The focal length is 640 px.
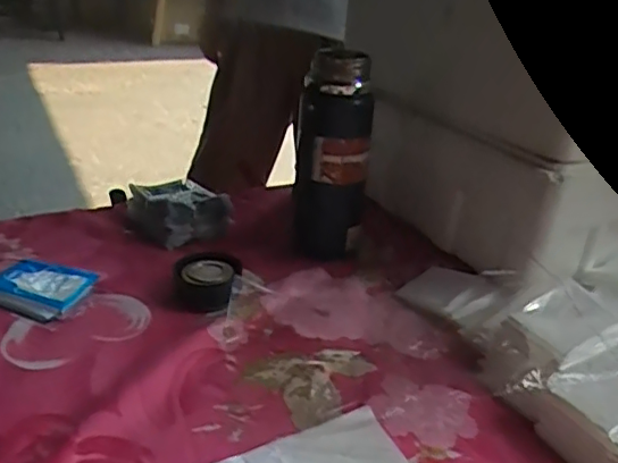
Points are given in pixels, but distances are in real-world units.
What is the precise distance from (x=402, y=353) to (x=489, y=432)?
0.341ft

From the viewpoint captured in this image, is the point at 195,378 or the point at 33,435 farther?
the point at 195,378

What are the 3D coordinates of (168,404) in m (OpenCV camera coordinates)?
(-0.108, 0.134, 0.494)

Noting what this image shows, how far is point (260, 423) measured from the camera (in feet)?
1.61

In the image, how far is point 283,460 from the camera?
0.46 metres

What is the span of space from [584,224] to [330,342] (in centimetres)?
27.4

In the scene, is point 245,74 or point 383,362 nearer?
point 383,362

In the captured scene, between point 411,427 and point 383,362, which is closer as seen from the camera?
point 411,427

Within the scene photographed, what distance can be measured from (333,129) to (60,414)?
0.35m

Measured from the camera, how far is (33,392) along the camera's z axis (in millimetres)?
502

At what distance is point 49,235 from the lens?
0.69m

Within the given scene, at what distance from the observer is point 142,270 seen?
0.65 m

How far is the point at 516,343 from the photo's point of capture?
542 mm

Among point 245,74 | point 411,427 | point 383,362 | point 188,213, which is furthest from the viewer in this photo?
point 245,74

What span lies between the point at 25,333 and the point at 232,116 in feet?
2.12

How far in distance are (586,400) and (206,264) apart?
0.35 meters

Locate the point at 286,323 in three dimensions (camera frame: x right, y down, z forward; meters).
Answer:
(-0.021, 0.086, 0.596)

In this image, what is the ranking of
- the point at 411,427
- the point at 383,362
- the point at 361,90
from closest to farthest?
1. the point at 411,427
2. the point at 383,362
3. the point at 361,90

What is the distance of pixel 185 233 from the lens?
69.6 centimetres

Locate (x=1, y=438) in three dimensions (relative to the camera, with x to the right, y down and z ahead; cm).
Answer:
(-22.2, 15.0, 46.2)

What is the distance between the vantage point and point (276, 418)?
49.8 cm

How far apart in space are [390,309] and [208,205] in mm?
226

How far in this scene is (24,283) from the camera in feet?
1.98
